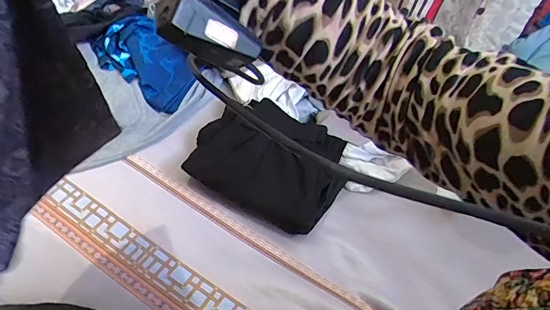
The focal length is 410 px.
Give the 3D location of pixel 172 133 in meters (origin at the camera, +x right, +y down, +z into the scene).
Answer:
(-0.207, -0.043, 0.836)

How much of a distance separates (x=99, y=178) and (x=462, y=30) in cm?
91.6

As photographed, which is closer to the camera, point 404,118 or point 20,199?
point 404,118

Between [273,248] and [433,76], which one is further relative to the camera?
[273,248]

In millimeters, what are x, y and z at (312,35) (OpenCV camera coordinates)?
(27, -86, 297)

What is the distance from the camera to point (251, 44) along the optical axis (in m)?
0.287

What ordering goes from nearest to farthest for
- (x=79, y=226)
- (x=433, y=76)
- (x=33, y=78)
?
(x=433, y=76) < (x=33, y=78) < (x=79, y=226)

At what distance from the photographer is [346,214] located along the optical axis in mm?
756

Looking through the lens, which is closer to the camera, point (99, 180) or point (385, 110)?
point (385, 110)

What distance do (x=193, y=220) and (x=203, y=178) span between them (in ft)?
0.270

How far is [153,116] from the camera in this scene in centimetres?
84.5

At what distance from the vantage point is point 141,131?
2.714 ft

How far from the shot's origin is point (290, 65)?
32.3 centimetres

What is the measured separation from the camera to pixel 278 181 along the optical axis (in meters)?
0.768

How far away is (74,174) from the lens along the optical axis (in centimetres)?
76.4

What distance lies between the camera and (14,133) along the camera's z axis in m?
0.348

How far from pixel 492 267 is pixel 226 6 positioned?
24.57 inches

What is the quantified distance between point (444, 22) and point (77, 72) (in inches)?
37.49

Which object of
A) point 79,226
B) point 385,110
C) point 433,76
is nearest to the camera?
point 433,76

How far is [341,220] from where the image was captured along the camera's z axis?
741 millimetres

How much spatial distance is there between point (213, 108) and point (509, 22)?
74.8 centimetres

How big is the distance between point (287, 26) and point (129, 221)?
0.529 meters

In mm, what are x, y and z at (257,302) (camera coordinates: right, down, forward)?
(-27, 228, 641)
